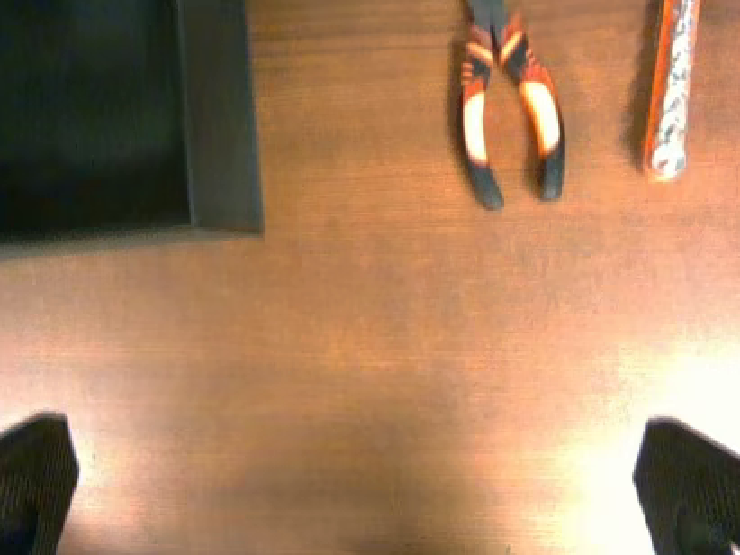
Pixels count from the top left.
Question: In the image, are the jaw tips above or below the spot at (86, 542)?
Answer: above

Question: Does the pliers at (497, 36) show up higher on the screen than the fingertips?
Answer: yes

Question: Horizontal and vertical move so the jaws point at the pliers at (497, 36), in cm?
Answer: 7.8 cm to the right, then 3.5 cm up

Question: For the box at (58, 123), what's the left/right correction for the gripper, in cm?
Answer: 19.7 cm to the left

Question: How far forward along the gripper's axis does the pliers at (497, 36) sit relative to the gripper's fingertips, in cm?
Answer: 27.2 cm

